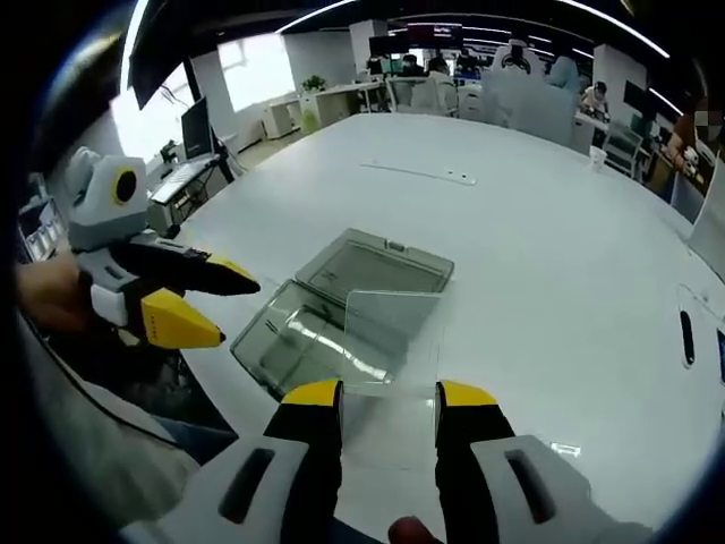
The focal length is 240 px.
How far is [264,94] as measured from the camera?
3170mm

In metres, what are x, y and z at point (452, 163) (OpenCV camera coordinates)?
(0.179, -0.279, 0.528)

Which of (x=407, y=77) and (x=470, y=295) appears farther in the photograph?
(x=407, y=77)

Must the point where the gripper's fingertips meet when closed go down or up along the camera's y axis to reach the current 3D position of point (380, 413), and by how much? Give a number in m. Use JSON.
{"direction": "down", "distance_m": 0.081}

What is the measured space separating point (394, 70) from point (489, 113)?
122.27 inches

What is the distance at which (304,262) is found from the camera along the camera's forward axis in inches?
14.12

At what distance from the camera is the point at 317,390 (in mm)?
91

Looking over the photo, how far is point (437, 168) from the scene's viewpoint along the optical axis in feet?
1.697

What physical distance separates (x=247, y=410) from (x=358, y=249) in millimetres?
259

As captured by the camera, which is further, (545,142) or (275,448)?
(545,142)

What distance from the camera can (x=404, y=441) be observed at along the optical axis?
18.7cm

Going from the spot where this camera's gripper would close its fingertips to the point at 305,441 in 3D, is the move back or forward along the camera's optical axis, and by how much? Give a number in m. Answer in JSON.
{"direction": "back", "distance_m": 0.071}

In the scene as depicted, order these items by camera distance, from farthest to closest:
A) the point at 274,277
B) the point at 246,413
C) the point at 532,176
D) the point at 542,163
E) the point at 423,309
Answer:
the point at 542,163, the point at 532,176, the point at 274,277, the point at 246,413, the point at 423,309

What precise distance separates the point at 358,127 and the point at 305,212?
2.116 ft

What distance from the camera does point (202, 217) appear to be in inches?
21.75

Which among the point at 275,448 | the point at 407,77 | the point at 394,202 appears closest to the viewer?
the point at 275,448

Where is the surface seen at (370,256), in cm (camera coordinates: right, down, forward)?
(-1.3, -2.6, 32.2)

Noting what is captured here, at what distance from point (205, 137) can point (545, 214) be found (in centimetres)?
103.2

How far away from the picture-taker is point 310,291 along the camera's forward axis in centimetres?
27.1

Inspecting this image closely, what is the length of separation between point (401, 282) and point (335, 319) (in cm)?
9.0

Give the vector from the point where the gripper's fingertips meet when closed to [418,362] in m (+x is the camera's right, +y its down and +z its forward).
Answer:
(0.007, -0.013, -0.017)

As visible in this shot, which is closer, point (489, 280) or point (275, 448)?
point (275, 448)

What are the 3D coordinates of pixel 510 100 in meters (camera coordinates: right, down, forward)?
(0.620, -0.840, 0.782)

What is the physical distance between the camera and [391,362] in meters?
0.112

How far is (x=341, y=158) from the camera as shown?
629 millimetres

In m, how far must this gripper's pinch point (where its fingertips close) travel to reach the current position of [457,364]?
0.131

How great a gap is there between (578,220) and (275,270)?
58.3 centimetres
